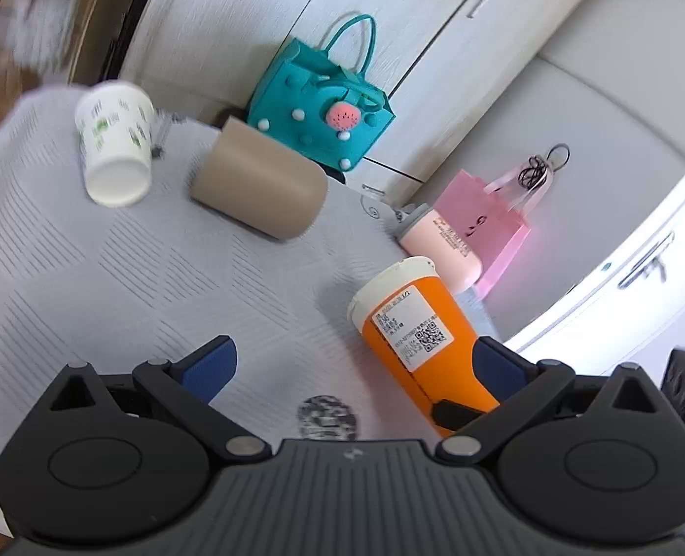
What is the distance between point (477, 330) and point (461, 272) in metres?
0.082

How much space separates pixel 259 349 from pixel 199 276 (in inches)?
2.68

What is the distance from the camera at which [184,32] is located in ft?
2.111

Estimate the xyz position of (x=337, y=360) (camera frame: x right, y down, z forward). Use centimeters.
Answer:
(-0.4, 6.3, 27.9)

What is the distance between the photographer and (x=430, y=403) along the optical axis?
0.233 m

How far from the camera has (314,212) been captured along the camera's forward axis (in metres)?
0.301

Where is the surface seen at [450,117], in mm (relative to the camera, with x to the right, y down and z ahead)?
(345, -508, 1054)

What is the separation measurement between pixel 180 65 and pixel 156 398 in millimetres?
890

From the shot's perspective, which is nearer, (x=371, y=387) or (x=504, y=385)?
(x=504, y=385)

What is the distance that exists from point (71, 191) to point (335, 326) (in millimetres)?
238

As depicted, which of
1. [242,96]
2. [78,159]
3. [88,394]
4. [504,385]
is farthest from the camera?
[242,96]

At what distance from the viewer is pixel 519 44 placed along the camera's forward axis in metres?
0.874

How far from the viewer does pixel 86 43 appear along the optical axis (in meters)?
0.657

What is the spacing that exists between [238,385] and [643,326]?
148.6cm

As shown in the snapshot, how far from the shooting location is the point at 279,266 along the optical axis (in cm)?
30.9

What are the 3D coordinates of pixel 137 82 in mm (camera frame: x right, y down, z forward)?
(-503, -462, 696)

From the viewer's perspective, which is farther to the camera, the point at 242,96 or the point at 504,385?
the point at 242,96

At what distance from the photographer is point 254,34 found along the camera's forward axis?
0.704 m

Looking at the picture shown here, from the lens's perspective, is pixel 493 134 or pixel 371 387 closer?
pixel 371 387

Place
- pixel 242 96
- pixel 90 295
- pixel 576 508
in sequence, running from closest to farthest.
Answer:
pixel 576 508
pixel 90 295
pixel 242 96

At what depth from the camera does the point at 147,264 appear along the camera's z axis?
0.750ft

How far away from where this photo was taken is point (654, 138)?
60.2 cm

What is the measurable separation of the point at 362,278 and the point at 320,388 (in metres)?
0.142
